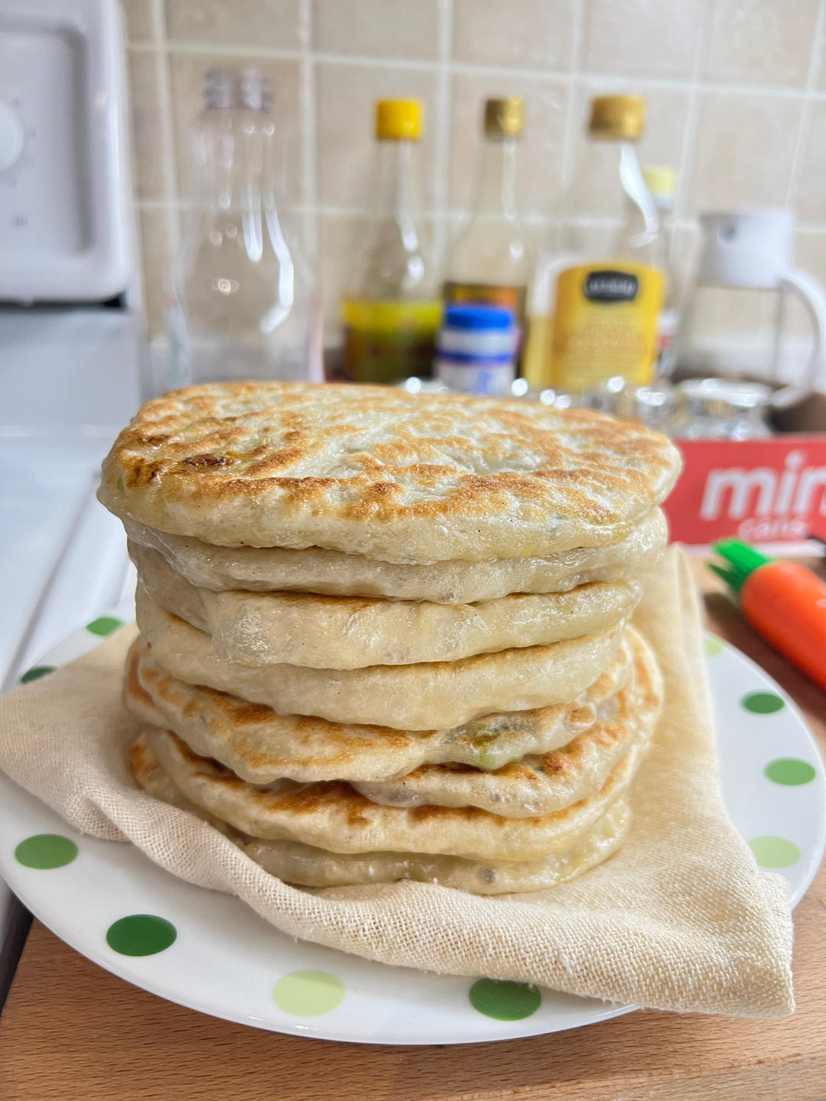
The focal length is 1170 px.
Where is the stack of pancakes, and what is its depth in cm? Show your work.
Pixel: (390, 625)
Edges: (104, 498), (645, 745)
Span in the image = sqrt((645 - 104)**2 + (745 - 498)**2) = 595 px
Actual span ~ 17.0 cm
Distance from the camera = focal length * actual span / span in the image = 1170 * 17.0 / 595 = 33.4 cm
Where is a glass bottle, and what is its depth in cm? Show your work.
Pixel: (240, 250)
Edges: (232, 69), (247, 378)
Span in the image = sqrt((247 - 232)**2 + (378 - 69)**2) = 309 px
Actual span ~ 16.6 cm
Distance from the camera = focal length * actual span / span in the image = 1170 * 16.6 / 309 = 62.9 cm
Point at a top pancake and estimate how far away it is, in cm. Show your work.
Pixel: (385, 470)
Edges: (104, 466), (672, 483)
Span in the image = sqrt((672 - 104)**2 + (483 - 466)**2) = 568 px
Actual span ~ 16.2 cm
Distance from the camera = focal length * actual span / span in the image = 1170 * 16.2 / 568 = 33.4 cm
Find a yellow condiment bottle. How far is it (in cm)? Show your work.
Pixel: (601, 263)
Edges: (583, 389), (623, 96)
Span in the image = sqrt((623 - 583)**2 + (389 - 96)**2) = 296 px
Actual span ~ 16.6 cm
Distance from the camera = focal length * actual span / span in the image = 1170 * 16.6 / 296 = 65.6 cm
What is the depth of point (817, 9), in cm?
71.3
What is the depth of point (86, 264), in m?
0.49
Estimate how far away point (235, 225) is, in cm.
62.5
